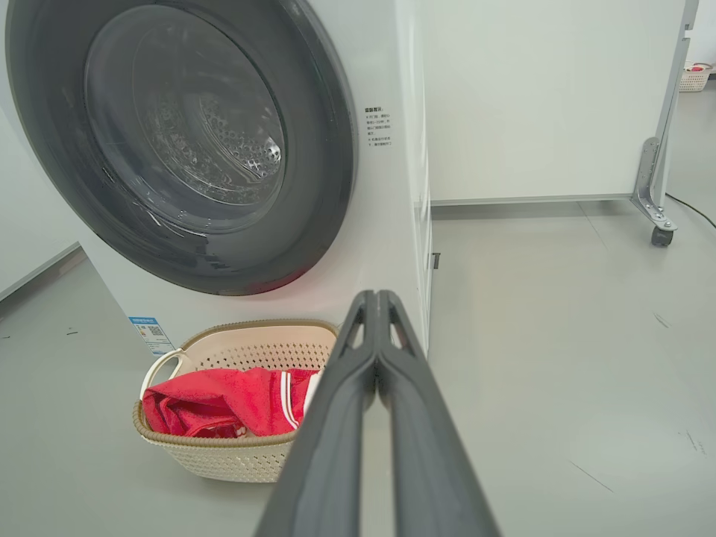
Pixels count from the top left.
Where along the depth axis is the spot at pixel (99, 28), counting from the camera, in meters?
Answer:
0.42 meters.
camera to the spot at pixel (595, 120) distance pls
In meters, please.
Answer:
0.87 meters.
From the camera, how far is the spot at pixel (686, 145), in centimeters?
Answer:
140 centimeters.
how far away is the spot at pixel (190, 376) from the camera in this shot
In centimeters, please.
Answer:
50 centimeters.
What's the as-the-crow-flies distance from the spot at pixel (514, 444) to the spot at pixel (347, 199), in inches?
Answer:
16 inches.
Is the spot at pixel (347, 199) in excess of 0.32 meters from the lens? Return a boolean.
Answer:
True
